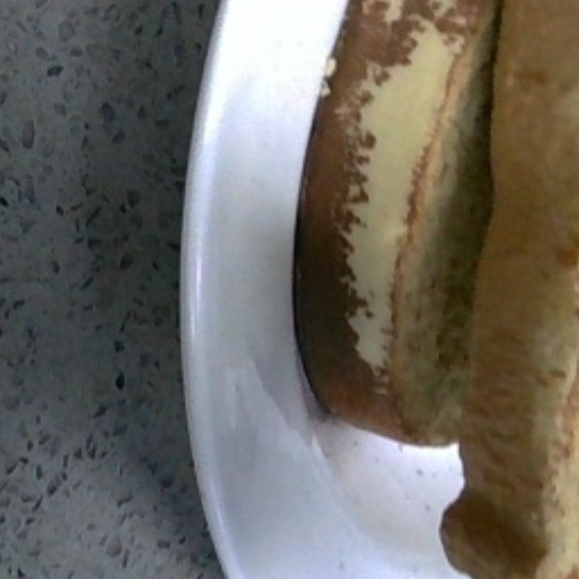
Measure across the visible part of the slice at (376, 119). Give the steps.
Actual size ~ 2.3 cm
Edges: (317, 111), (487, 135)
Size in the image = sqrt((487 - 317)**2 + (135 - 111)**2) = 172 px
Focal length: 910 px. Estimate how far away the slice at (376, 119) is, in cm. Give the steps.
Distance = focal length * actual size / size in the image = 910 * 2.3 / 172 = 12.2 cm
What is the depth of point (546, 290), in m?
0.114
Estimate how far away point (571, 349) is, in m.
0.113
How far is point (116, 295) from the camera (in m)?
0.132
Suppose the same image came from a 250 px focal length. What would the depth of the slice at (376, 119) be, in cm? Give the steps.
Distance = focal length * actual size / size in the image = 250 * 2.3 / 172 = 3.3 cm
